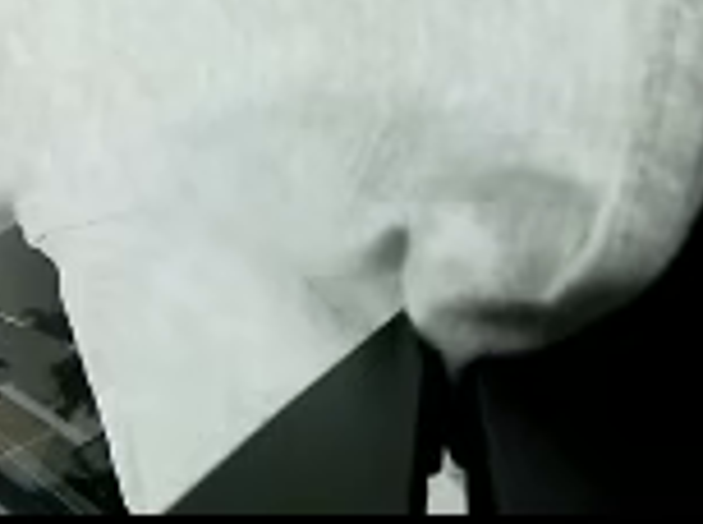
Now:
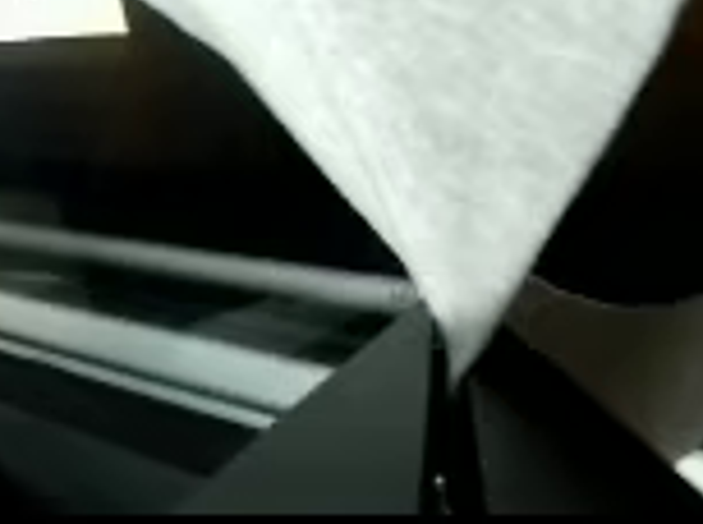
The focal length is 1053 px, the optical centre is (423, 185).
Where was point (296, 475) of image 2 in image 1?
on the gripper
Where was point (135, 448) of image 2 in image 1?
out of view
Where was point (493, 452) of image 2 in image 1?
on the gripper
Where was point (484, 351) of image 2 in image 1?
on the gripper
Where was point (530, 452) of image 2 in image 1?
on the gripper
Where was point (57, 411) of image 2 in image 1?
out of view
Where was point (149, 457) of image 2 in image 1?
out of view
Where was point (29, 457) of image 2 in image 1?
out of view
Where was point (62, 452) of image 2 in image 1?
out of view
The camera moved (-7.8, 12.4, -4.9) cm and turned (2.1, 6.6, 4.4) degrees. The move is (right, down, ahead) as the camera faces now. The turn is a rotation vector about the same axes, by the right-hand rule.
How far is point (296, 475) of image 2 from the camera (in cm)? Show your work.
Match in image 1: it moves with the camera, so can't triangulate
Depth ≈ 10.5 cm
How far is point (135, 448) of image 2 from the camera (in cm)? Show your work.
Match in image 1: out of view, so can't triangulate
Depth ≈ 46.8 cm
